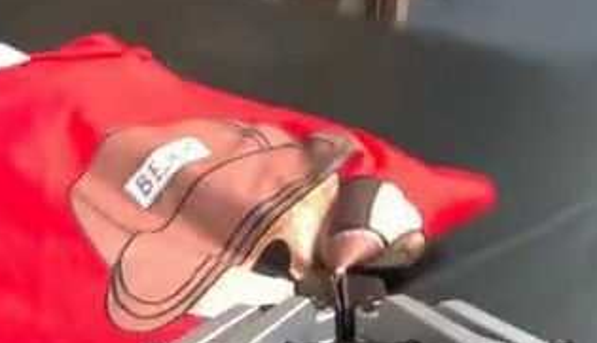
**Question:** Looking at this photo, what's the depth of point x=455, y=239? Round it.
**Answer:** approx. 0.27 meters

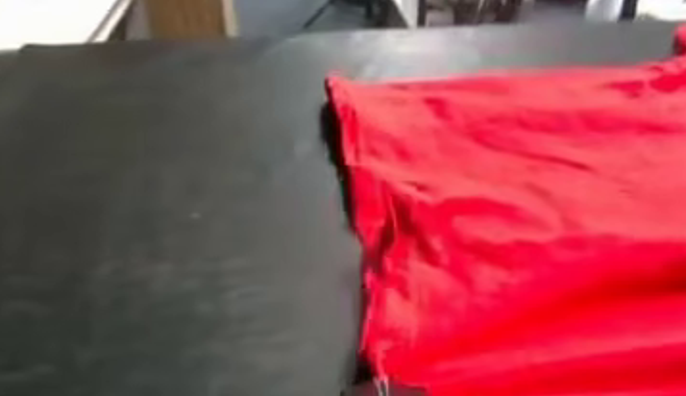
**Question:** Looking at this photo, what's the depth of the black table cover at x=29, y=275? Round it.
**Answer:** approx. 0.29 meters

